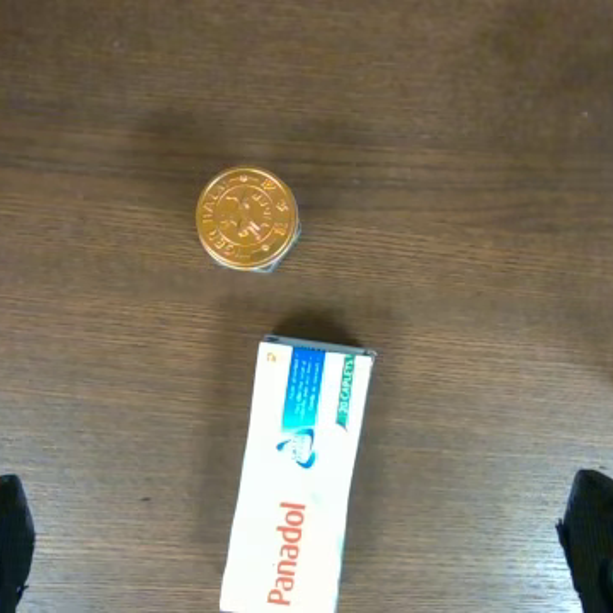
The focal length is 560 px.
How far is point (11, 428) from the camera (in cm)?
26.1
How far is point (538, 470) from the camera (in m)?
0.269
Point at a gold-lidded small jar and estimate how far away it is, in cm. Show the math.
Pixel: (246, 210)
Edges: (196, 219), (298, 219)
Size in pixels = 298 - 196 = 102 px
Physical size ≈ 4.0 cm
Distance from the camera = focal length * physical size / size in pixels = 560 * 4.0 / 102 = 22.0 cm
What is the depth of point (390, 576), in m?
0.268
